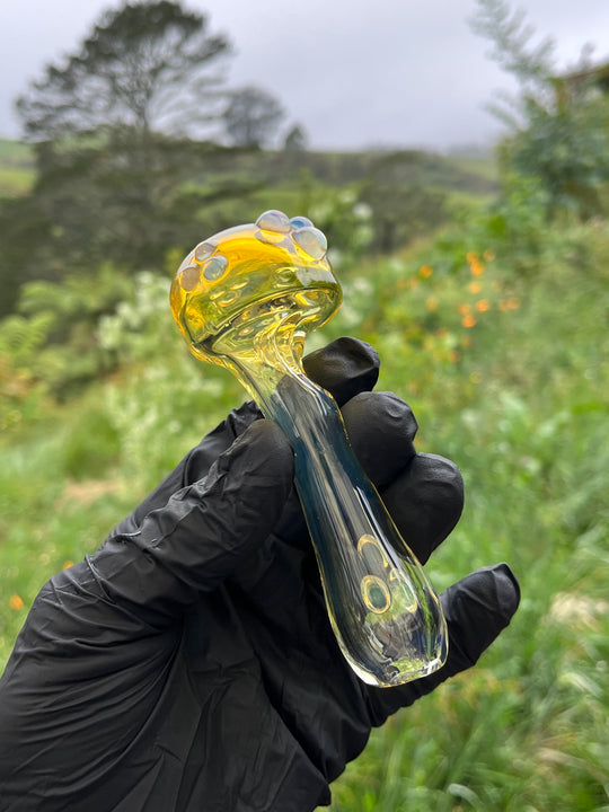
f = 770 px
From the lens, the glass pipe seen at [337, 499] is about 7 in away.
The longest side of the glass pipe seen at [337, 499] is approximately 4 in.
